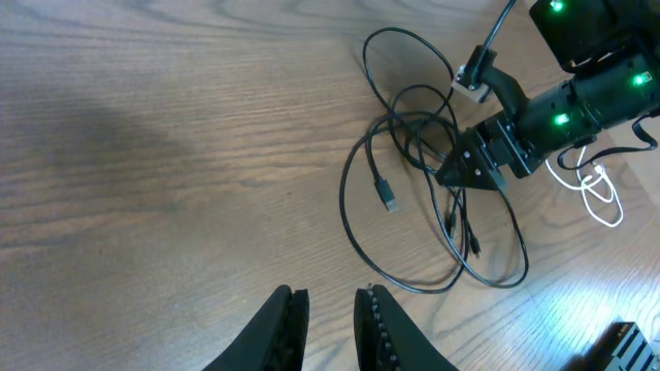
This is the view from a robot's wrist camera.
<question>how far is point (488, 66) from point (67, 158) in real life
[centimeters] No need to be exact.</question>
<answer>approx. 41cm</answer>
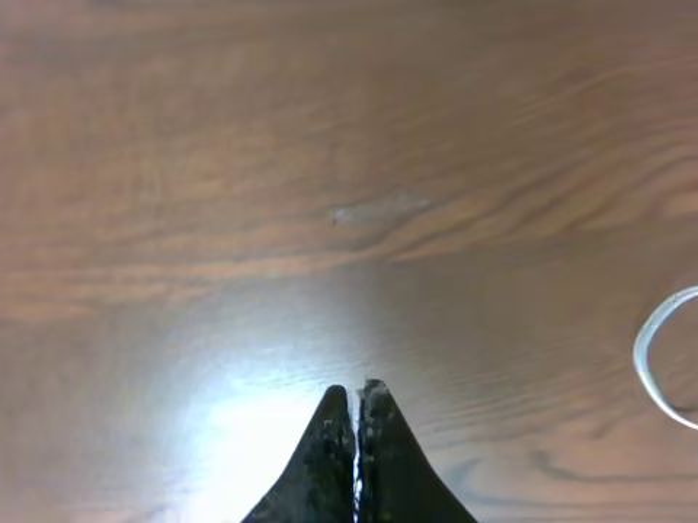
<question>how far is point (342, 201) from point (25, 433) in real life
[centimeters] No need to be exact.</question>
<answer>approx. 34cm</answer>
